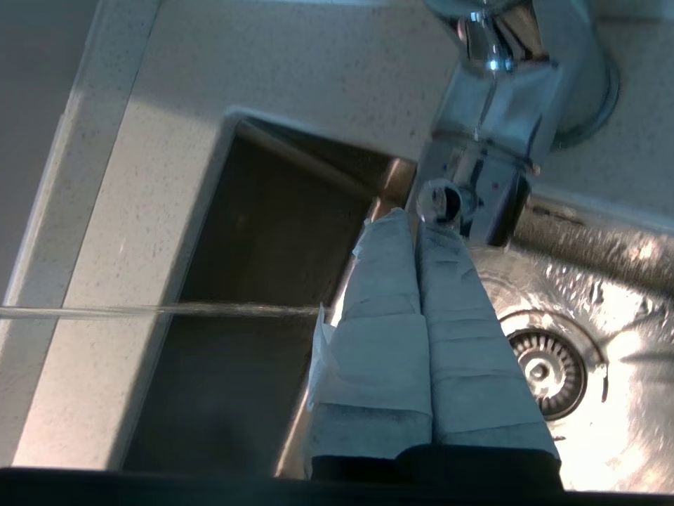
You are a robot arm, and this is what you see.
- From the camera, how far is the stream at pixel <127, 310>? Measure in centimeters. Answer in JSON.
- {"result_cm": 43.0}
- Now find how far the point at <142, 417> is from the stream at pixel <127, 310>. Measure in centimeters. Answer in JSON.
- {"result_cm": 9.7}
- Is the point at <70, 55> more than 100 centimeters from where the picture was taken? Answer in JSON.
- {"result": false}
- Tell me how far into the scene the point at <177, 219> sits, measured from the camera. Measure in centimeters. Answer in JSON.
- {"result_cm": 40.9}
